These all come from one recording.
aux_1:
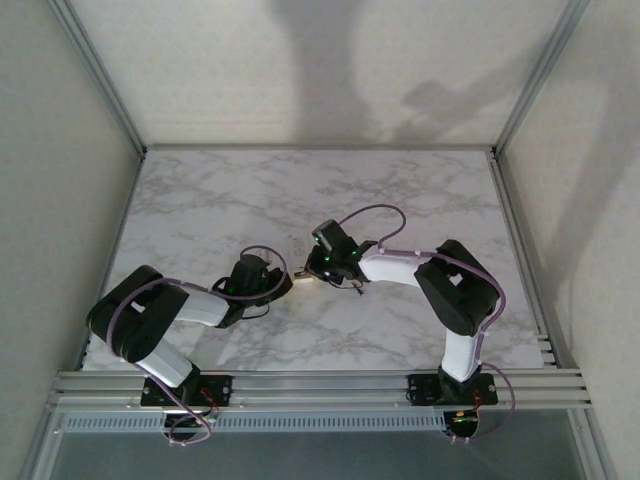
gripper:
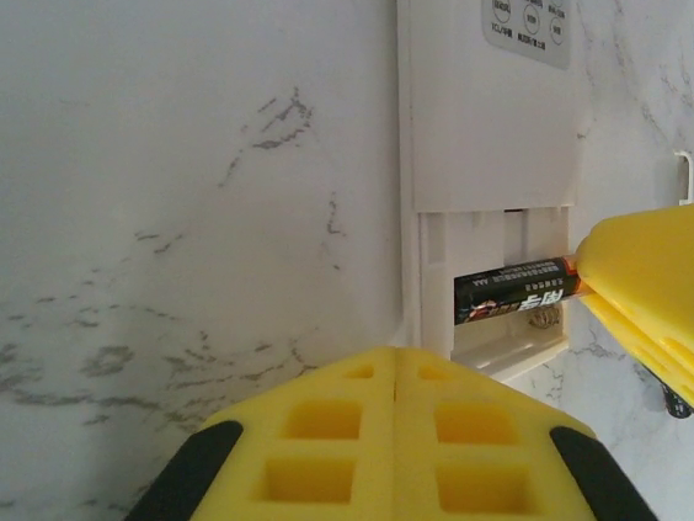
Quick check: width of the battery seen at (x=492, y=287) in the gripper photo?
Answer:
10 mm.
